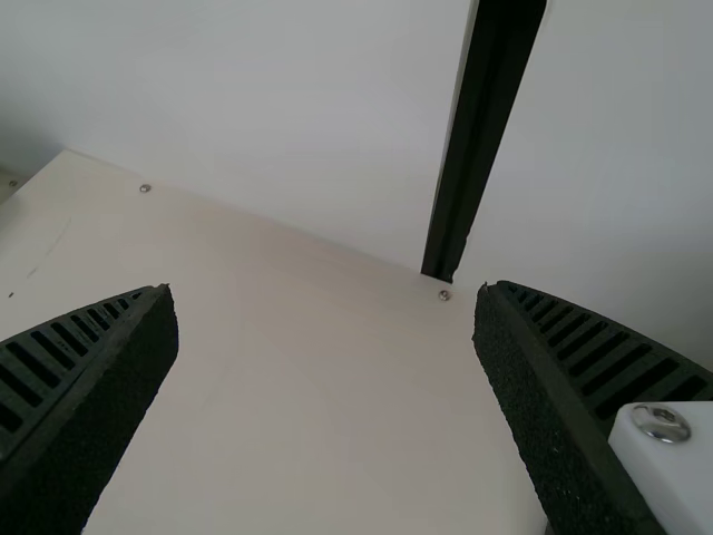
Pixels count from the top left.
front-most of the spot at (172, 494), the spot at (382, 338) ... The spot at (172, 494)
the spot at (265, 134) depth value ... 0.45 metres
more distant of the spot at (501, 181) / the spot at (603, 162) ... The spot at (501, 181)
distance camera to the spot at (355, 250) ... 0.55 metres
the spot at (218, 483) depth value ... 0.41 metres
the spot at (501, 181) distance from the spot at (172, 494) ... 0.41 metres
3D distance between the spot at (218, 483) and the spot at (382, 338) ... 0.22 metres
